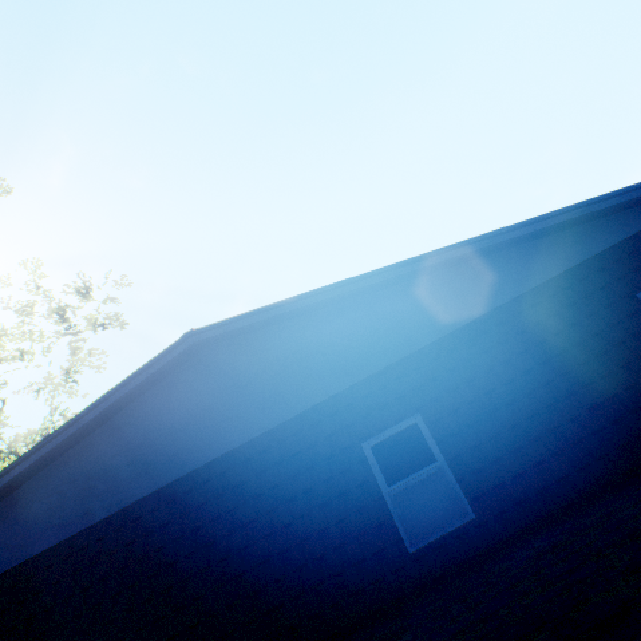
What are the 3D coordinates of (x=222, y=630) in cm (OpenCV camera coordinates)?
(-132, 427, 650)

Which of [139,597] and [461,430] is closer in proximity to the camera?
[461,430]

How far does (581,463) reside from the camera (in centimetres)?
589

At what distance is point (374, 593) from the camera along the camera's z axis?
20.0ft

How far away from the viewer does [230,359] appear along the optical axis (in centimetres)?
835

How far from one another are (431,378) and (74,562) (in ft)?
21.3

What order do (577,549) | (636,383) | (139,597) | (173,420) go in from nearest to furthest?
1. (577,549)
2. (636,383)
3. (139,597)
4. (173,420)

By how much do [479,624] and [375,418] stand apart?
3137 mm

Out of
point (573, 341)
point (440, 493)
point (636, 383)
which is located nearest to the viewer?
point (636, 383)

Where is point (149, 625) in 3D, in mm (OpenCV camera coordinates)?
(-2435, 4364, 6845)

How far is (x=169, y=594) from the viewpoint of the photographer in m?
6.93

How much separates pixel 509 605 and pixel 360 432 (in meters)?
3.13

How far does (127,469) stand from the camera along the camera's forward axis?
26.3ft

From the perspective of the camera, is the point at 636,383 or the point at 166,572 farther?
the point at 166,572

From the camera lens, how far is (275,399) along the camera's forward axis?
772 cm

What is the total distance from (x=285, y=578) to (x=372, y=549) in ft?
4.32

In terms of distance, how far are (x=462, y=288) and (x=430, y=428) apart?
2521mm

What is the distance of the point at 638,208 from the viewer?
7.08 m

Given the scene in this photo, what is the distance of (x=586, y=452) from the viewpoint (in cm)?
592

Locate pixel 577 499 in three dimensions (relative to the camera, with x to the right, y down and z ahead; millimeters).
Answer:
(3453, 2383, 5749)

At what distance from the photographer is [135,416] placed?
8441mm

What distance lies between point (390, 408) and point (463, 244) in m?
3.05
